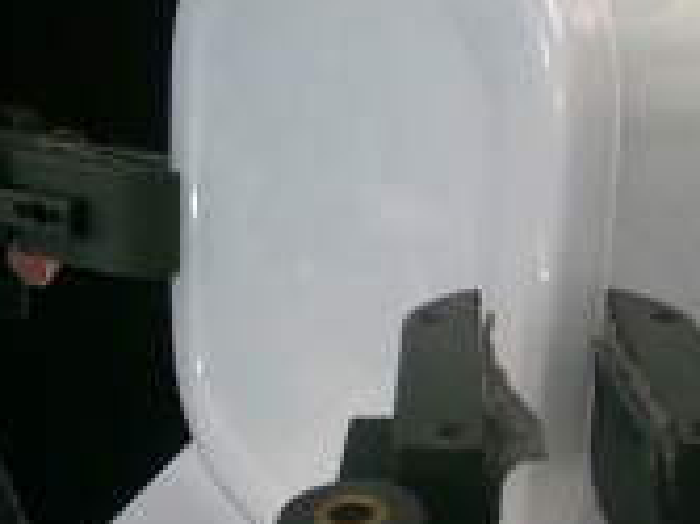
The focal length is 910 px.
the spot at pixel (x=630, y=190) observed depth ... 10.3 centimeters
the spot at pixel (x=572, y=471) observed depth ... 9.7 centimeters
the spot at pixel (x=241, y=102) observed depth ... 18.0 centimeters
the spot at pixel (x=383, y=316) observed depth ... 14.1 centimeters
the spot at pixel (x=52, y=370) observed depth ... 130.4 centimeters
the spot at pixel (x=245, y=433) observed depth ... 19.1 centimeters
